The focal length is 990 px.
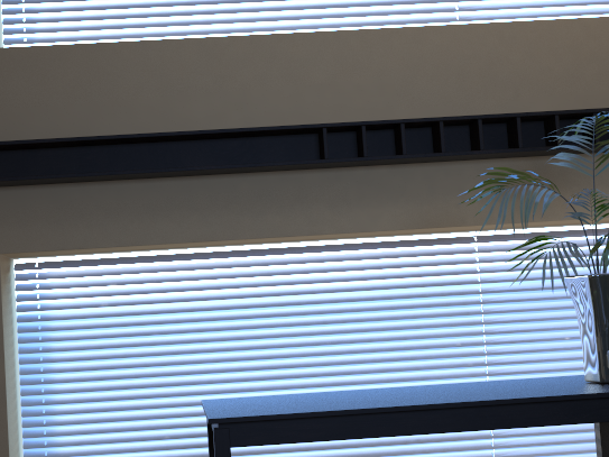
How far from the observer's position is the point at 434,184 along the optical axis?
563cm

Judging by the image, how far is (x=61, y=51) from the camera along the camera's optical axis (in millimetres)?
5422

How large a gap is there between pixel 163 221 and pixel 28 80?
1.08m

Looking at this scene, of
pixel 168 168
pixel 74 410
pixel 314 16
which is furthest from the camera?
pixel 314 16

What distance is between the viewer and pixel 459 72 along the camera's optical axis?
5706 mm

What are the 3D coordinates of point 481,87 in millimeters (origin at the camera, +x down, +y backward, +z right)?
(-790, -5714, 985)

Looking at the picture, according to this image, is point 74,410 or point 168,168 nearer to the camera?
point 168,168

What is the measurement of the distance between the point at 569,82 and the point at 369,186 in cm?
128

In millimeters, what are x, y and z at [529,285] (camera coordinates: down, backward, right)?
(340, -6027, 1324)

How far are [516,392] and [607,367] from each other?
443 mm

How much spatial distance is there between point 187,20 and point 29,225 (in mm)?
1568

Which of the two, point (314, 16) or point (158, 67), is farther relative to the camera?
point (314, 16)

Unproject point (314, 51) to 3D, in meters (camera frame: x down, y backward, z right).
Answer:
(-0.99, -5.61, 0.05)

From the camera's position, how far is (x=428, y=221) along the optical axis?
5.60m

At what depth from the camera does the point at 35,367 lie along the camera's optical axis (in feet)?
18.4

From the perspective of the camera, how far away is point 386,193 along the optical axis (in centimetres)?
559

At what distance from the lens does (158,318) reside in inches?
225

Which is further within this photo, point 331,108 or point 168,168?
point 331,108

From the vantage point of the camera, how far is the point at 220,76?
5.53 meters

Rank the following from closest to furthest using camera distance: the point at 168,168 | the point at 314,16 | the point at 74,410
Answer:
1. the point at 168,168
2. the point at 74,410
3. the point at 314,16

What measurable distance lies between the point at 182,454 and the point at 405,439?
1.30 meters

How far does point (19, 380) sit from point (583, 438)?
332cm

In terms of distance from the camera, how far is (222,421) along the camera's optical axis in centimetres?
368
